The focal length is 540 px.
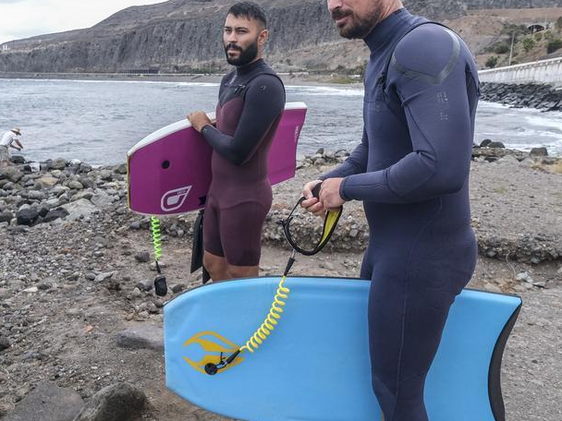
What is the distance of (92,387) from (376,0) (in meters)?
2.84

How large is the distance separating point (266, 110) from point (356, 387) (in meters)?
1.56

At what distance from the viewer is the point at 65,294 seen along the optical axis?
4.77 meters

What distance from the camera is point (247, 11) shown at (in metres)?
3.15

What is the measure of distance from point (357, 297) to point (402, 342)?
0.90ft

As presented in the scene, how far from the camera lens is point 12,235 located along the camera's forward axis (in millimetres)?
6695

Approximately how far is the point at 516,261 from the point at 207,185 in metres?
3.97

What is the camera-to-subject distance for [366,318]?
2332 millimetres

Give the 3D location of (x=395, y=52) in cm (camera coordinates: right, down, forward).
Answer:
(36, -52, 188)

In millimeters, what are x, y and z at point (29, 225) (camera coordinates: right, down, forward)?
(-3641, 221, 7322)

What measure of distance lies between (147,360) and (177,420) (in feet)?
2.31

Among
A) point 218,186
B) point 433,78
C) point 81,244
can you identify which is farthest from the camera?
point 81,244

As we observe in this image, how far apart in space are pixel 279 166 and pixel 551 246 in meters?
3.62

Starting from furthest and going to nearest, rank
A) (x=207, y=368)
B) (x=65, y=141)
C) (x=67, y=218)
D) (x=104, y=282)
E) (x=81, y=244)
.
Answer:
(x=65, y=141) > (x=67, y=218) > (x=81, y=244) > (x=104, y=282) > (x=207, y=368)

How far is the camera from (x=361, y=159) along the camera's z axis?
2477 mm

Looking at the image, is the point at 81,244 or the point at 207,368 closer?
the point at 207,368

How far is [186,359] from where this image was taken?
7.63 ft

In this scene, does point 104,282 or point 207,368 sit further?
point 104,282

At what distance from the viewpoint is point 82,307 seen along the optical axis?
4.50m

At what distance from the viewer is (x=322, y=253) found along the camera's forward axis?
6123 mm

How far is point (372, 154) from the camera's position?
215cm

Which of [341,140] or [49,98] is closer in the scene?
[341,140]

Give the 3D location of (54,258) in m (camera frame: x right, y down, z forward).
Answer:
(-2.53, 0.54, 5.68)
